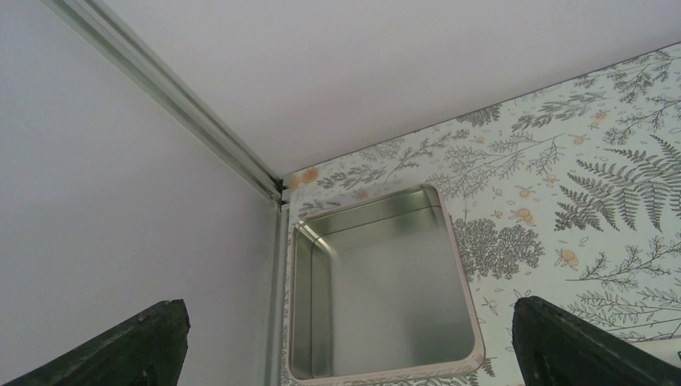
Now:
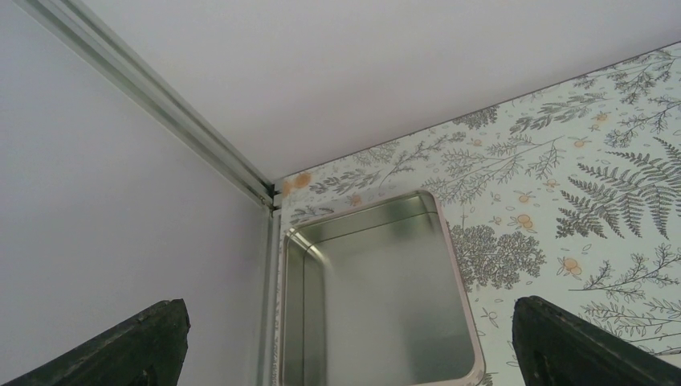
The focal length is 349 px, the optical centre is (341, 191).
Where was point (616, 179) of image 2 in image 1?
[613, 175]
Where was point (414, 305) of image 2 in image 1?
[418, 294]
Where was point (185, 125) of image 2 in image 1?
[199, 121]
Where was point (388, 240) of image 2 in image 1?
[393, 232]
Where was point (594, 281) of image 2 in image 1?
[590, 272]
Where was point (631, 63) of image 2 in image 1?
[630, 63]
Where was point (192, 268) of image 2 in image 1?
[205, 258]
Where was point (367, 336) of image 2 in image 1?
[372, 324]
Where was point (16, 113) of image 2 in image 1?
[47, 108]
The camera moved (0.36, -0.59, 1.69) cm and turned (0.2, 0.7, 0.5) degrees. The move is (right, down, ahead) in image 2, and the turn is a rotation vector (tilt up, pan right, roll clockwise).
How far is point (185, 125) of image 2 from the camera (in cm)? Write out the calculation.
In image 1: (199, 121)
Lens distortion: small
Without the rotation = (199, 121) rotated by (-0.2, -0.7, -0.5) degrees = (194, 123)
Disparity in x = 194 - 185 = 9 px, too small to triangulate
Depth: about 43.6 cm
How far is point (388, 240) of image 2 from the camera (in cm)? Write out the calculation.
In image 1: (393, 232)
Lens distortion: small
Without the rotation = (393, 232) rotated by (-0.2, -0.7, -0.5) degrees = (389, 233)
Disparity in y = 233 - 240 = -7 px, too small to triangulate
Depth: about 41.6 cm
